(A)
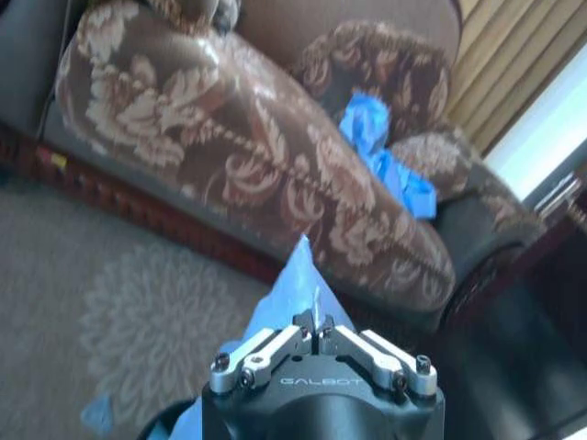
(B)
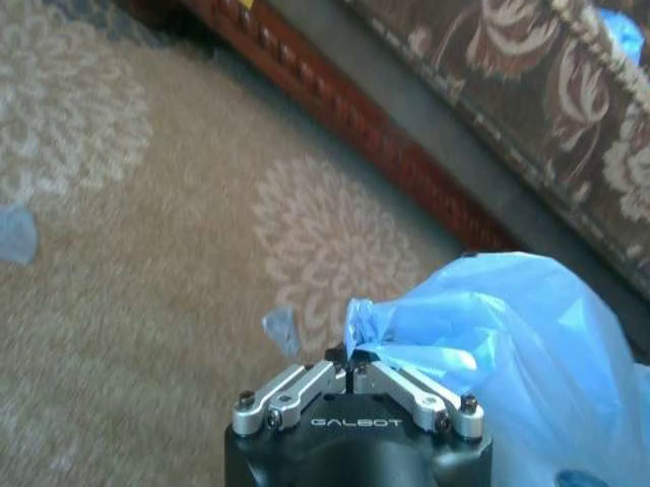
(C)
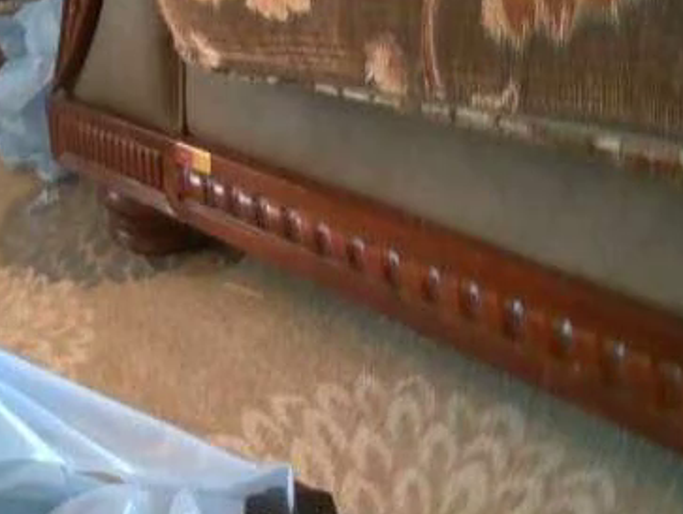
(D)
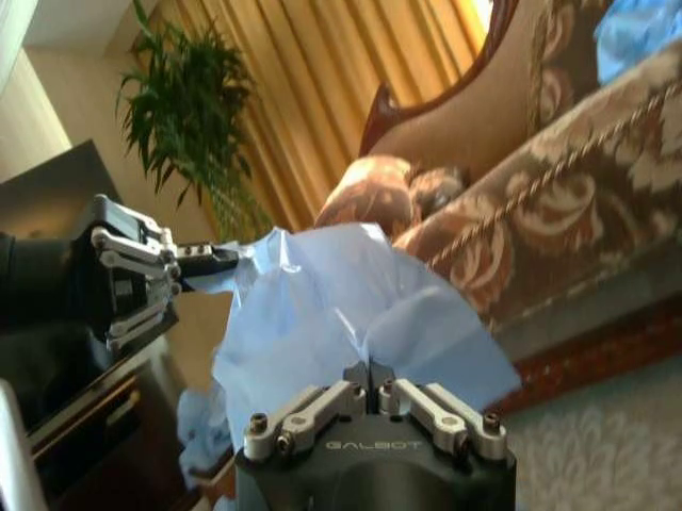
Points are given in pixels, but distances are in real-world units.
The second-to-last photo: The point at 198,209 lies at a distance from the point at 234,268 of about 13.1 centimeters.
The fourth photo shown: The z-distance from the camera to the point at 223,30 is 257.1 centimeters.
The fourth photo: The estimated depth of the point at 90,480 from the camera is 176.5 centimeters.
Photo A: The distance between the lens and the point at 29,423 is 55.6 centimeters.
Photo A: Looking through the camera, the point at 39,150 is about 68.3 centimeters away.
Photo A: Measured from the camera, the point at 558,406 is 51.0 centimeters away.
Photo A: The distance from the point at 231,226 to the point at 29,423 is 53.0 centimeters.
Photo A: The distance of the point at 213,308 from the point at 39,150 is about 53.2 centimeters.
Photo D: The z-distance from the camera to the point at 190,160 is 194.5 centimeters.
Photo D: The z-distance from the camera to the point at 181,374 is 225.0 centimeters.
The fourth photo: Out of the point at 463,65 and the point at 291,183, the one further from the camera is the point at 291,183.
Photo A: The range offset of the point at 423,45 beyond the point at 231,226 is 52.2 centimeters.
